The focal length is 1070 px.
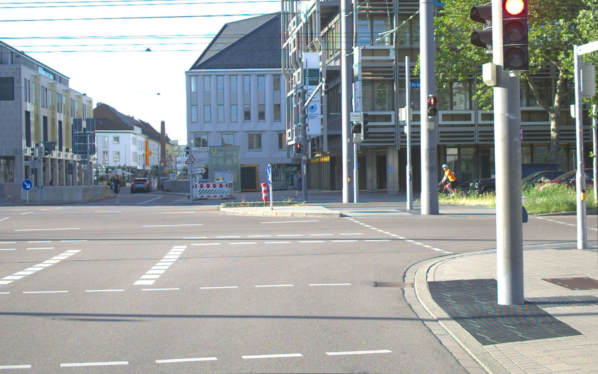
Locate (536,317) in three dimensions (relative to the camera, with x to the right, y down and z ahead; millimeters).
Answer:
(2367, 1322, 10559)

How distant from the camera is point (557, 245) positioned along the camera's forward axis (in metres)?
20.0

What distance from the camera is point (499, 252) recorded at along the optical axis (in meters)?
18.6

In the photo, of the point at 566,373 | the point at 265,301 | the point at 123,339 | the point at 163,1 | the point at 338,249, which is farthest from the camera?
the point at 163,1

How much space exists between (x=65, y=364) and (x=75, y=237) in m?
15.0

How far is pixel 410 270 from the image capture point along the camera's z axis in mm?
15416

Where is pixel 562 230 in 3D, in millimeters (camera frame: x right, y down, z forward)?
(6038, 1060, 24278)

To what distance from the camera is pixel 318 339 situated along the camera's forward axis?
9.41m

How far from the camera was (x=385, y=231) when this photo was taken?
24.1m

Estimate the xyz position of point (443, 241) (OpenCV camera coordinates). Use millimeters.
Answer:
(2918, 1153, 21182)

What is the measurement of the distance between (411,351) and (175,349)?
77.7 inches

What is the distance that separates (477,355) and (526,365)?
0.59 metres

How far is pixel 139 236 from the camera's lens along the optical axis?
2305 cm

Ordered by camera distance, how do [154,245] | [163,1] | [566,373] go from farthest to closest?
1. [163,1]
2. [154,245]
3. [566,373]

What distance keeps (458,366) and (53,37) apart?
1093 inches

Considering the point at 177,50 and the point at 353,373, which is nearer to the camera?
the point at 353,373

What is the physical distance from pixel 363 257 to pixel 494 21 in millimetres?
44690

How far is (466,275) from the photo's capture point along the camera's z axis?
1463 centimetres

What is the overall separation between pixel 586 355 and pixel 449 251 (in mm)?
10671

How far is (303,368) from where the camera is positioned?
804 centimetres

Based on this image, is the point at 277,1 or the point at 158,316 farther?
the point at 277,1

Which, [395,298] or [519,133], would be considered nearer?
[395,298]

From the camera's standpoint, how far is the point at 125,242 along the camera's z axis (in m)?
21.2
